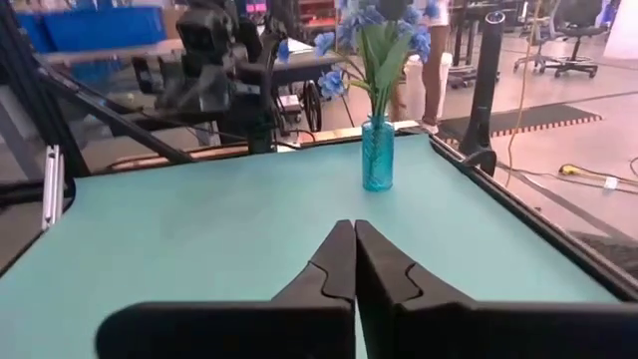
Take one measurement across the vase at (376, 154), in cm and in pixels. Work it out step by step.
Real size ≈ 5.1 cm
Opposite edges: (362, 154), (393, 154)
Apparent size = 393 - 362 = 31 px
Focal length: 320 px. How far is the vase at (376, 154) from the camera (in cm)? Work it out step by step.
Distance = focal length × real size / apparent size = 320 × 5.1 / 31 = 52.6 cm
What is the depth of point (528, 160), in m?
2.48
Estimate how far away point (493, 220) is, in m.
0.47
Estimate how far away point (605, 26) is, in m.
3.62
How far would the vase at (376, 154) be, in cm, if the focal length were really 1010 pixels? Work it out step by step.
Distance = focal length × real size / apparent size = 1010 × 5.1 / 31 = 166.2 cm
